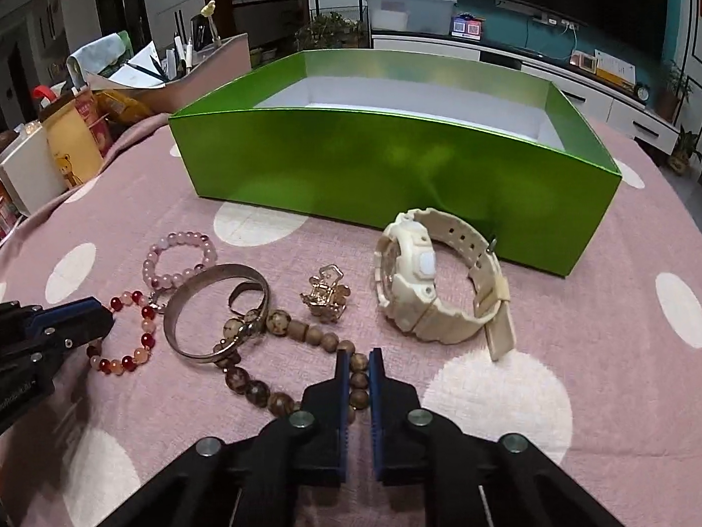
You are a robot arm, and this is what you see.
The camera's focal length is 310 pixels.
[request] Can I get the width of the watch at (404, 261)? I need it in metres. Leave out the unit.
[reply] 0.066
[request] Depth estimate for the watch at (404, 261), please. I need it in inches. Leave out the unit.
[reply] 4.6
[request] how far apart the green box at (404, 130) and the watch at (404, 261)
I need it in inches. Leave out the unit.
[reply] 2.4
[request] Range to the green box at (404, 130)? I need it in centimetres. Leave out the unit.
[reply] 12.7
